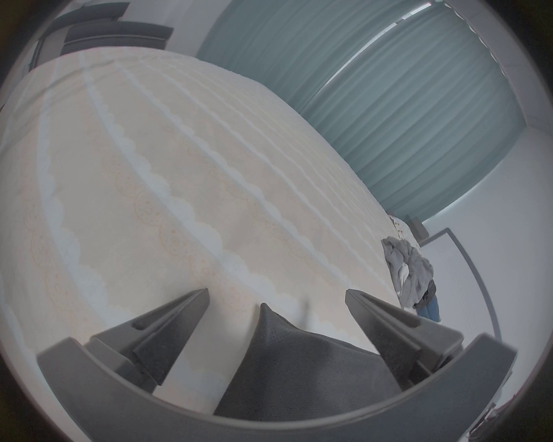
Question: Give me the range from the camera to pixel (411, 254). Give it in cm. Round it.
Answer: Relative to the camera, pixel (411, 254) sits at a depth of 38 centimeters.

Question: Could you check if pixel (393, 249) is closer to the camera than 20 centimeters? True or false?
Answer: false

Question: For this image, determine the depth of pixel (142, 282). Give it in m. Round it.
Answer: The estimated depth of pixel (142, 282) from the camera is 0.06 meters.

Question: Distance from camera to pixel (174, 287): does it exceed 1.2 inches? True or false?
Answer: true

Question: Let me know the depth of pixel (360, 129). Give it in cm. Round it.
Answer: The distance between the lens and pixel (360, 129) is 109 centimeters.

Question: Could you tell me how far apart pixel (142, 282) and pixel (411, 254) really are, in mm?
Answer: The 3D distance between pixel (142, 282) and pixel (411, 254) comes to 607 millimeters.

